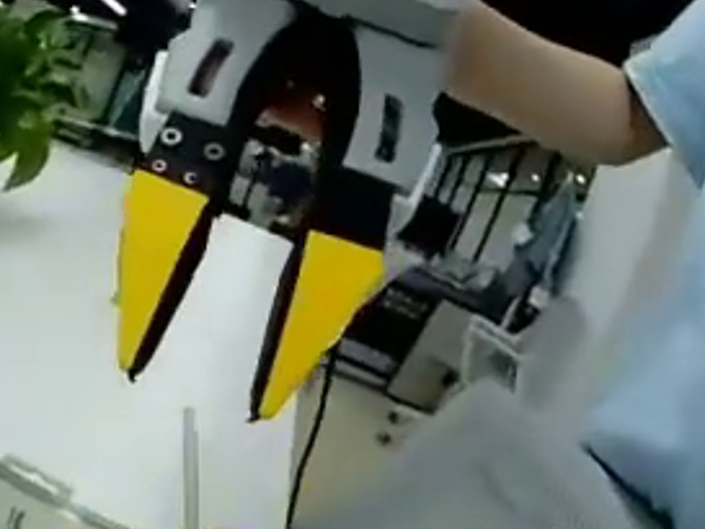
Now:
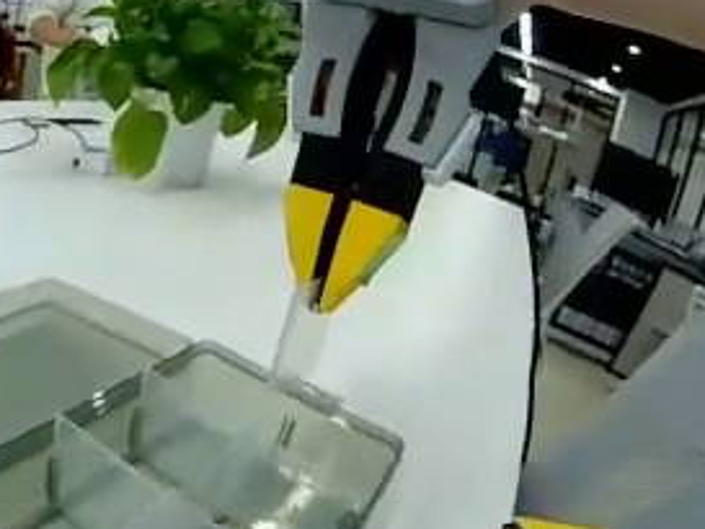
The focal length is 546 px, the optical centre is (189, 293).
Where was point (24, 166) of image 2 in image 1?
out of view
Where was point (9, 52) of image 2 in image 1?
out of view
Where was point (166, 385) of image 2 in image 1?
out of view
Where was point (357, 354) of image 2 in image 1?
[103, 417]
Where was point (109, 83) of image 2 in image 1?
out of view
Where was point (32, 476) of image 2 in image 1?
out of view
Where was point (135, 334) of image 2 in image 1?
out of view
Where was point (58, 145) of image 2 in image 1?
out of view
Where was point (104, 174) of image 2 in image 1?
out of view
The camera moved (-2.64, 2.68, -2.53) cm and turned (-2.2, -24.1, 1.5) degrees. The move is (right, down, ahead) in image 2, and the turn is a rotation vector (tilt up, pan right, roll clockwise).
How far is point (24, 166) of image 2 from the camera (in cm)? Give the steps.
In image 1: out of view, so can't triangulate
Depth ≈ 70.5 cm
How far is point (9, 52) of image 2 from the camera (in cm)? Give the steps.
In image 1: out of view, so can't triangulate
Depth ≈ 368.2 cm
